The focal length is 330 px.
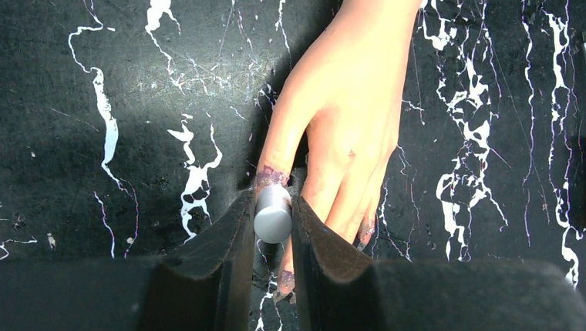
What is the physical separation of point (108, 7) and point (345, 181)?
152 mm

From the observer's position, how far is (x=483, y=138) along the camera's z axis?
271mm

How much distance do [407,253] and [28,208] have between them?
0.795 feet

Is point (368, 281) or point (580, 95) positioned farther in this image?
point (580, 95)

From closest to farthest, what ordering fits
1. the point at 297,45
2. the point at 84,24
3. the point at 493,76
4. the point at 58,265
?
the point at 58,265 < the point at 84,24 < the point at 297,45 < the point at 493,76

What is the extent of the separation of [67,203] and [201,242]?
118mm

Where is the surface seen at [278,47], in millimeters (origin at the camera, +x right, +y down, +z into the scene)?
(-9, -70, 197)

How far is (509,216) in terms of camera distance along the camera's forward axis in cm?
29.4

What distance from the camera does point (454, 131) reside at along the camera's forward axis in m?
0.258

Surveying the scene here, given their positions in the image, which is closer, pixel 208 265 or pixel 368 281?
pixel 368 281

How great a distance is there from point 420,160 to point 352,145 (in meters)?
0.094

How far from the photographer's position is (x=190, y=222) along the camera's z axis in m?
0.190

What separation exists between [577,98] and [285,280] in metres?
0.314

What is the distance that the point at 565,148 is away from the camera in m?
0.312

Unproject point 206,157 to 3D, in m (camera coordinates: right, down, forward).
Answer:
(-0.050, -0.005, 0.189)

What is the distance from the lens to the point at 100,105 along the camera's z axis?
6.49 inches

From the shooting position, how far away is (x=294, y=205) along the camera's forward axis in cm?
12.8

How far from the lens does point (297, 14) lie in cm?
19.9

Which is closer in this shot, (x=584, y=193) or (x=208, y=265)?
(x=208, y=265)

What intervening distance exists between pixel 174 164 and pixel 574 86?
349mm

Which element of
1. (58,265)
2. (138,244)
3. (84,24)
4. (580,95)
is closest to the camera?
(58,265)

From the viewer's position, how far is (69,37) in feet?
0.512

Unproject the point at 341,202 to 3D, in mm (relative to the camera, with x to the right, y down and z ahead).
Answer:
(27, 21, 192)
